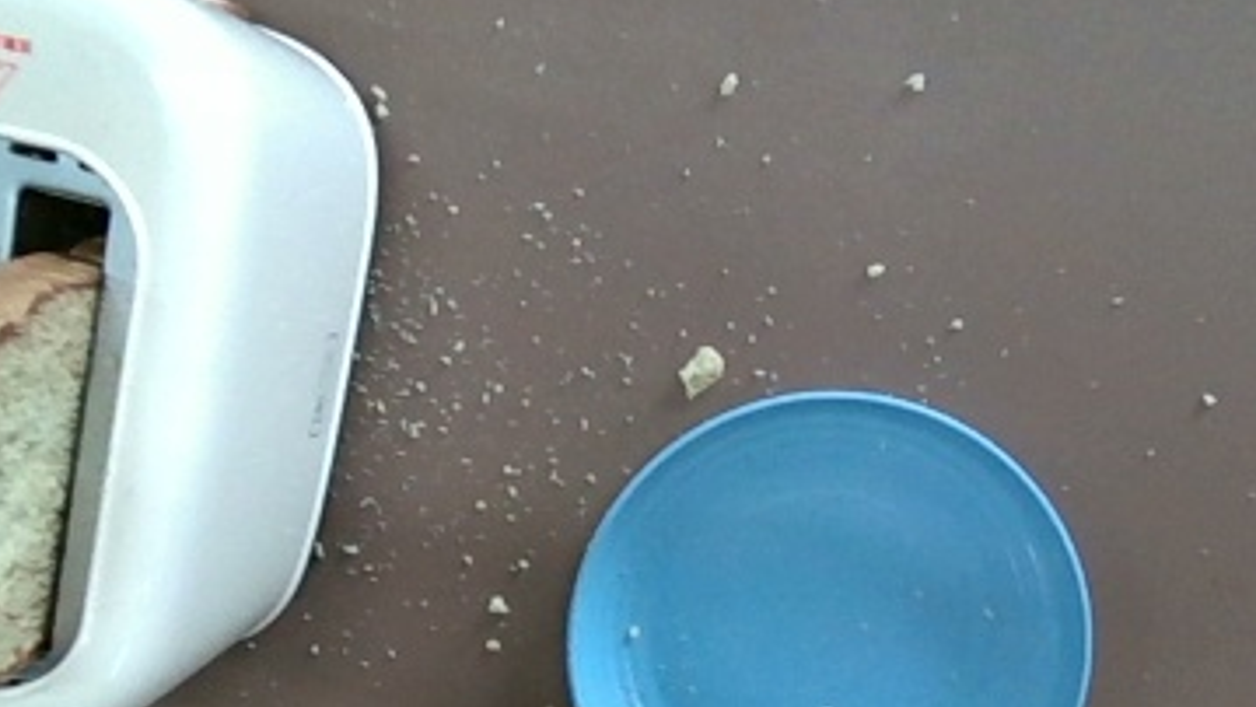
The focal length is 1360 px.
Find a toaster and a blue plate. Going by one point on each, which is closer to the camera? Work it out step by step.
Toaster: at (64, 96), depth ~ 34.7 cm
Blue plate: at (827, 628), depth ~ 53.0 cm
Compare the depths: 34.7 < 53.0
Closer to the camera: toaster
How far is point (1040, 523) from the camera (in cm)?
50.3
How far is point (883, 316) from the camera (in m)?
0.51
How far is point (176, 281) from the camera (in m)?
0.36
